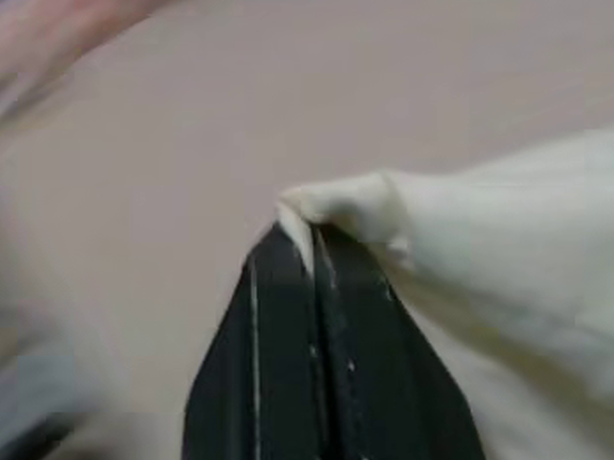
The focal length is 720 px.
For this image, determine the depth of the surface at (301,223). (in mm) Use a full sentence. Looking through the camera, the surface at (301,223) is about 96 millimeters away.
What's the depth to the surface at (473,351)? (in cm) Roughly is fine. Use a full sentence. From the viewpoint of this photo, the surface at (473,351) is 10 centimeters away.
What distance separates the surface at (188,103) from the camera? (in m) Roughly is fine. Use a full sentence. The surface at (188,103) is at a depth of 0.83 meters.
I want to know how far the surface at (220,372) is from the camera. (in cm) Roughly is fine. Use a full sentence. Along the camera's viewing axis, the surface at (220,372) is 8 centimeters out.
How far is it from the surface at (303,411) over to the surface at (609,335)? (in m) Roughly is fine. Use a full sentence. The distance separating the surface at (303,411) and the surface at (609,335) is roughly 0.05 meters.
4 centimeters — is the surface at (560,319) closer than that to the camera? No
